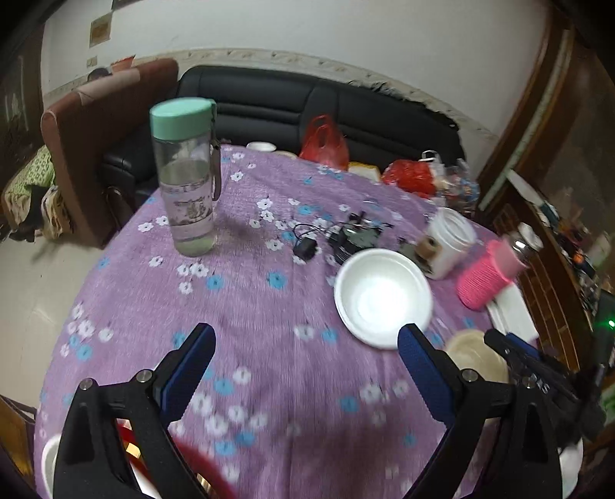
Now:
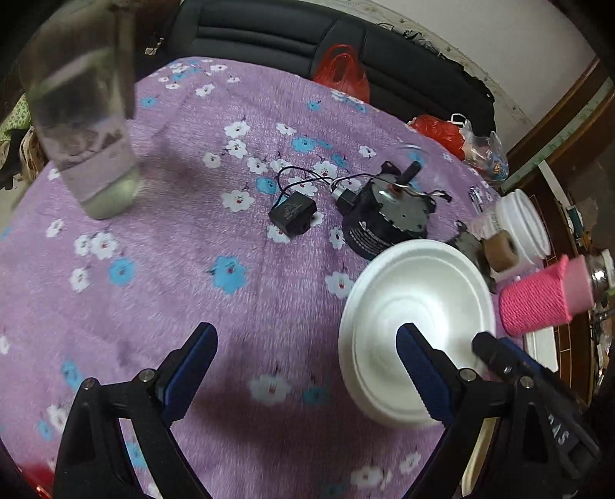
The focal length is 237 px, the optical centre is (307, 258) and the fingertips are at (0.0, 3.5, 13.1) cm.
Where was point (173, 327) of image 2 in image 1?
[250, 307]
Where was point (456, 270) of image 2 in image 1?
[396, 262]
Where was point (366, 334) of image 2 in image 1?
[350, 302]
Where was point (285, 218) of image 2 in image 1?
[301, 251]
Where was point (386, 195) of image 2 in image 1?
[351, 231]
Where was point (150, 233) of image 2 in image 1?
[229, 263]
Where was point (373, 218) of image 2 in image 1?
[347, 245]
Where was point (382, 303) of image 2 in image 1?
[357, 286]
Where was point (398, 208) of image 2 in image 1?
[358, 237]
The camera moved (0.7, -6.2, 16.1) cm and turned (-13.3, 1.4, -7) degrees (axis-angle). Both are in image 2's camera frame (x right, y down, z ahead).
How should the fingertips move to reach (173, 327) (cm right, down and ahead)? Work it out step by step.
Same point in image 1: (250, 307)
Lens distortion: too large to triangulate
Depth by eye: about 13.5 cm
Right of the camera: about -8.9 cm
Down from the camera: about 4.6 cm
Offset = (right, down, depth) - fingertips = (-8.9, 4.6, 13.5) - (0.0, 3.5, 13.1) = (-8.9, 1.1, 0.4) cm
Would the fingertips close on that exact spot? no
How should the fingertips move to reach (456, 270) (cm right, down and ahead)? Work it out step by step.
Same point in image 1: (396, 262)
Lens distortion: too large to triangulate
Depth by eye: about 15.4 cm
Right of the camera: about 11.3 cm
Down from the camera: about 0.9 cm
Offset = (right, down, depth) - fingertips = (11.3, 0.9, 15.4) - (0.0, 3.5, 13.1) = (11.3, -2.6, 2.3) cm
Would the fingertips close on that exact spot? no
